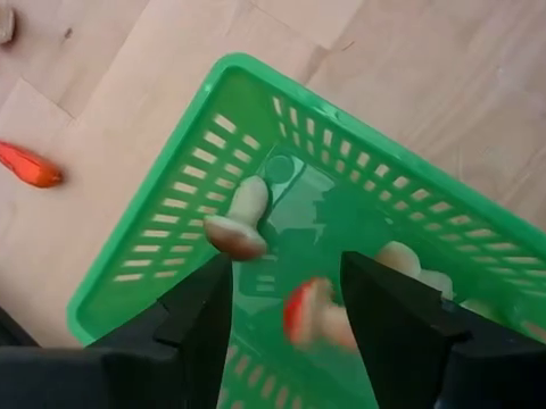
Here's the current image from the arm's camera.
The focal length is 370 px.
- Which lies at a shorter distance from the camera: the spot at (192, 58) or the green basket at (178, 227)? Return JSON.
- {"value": "green basket at (178, 227)"}
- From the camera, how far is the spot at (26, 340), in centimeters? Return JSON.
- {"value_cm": 18.7}
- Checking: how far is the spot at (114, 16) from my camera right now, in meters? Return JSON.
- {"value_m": 0.184}
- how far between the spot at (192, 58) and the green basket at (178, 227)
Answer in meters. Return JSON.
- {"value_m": 0.086}
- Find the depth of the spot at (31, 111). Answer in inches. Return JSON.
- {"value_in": 7.6}
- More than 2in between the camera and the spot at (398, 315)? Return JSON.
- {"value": true}
